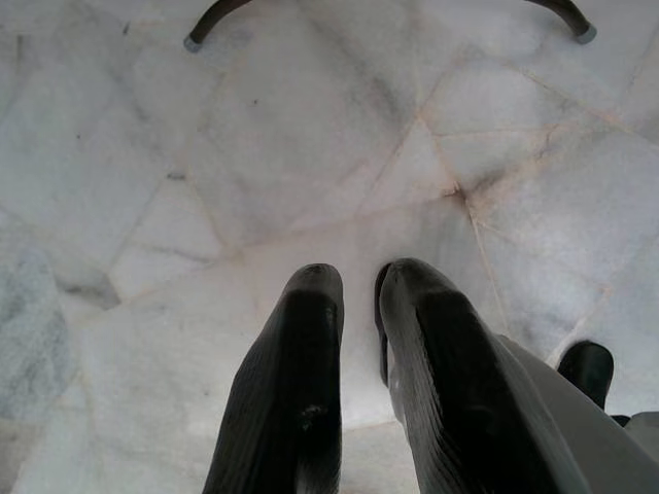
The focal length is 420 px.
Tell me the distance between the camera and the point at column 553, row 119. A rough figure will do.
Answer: 64 centimeters.
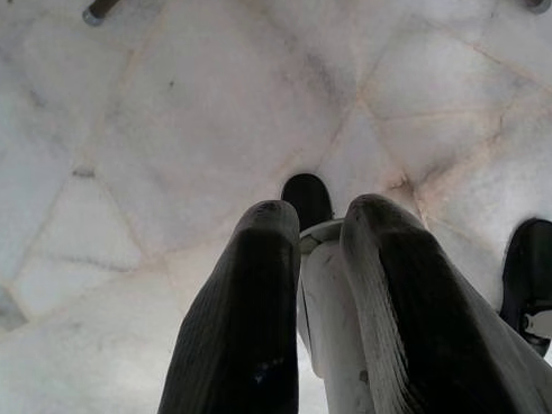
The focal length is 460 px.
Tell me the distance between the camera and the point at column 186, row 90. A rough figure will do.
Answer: 63 centimeters.
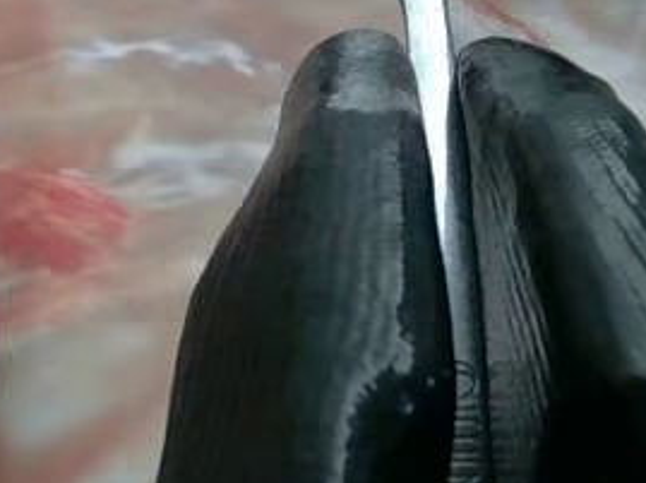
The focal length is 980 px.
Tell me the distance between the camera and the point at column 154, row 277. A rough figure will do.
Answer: 22 centimeters.
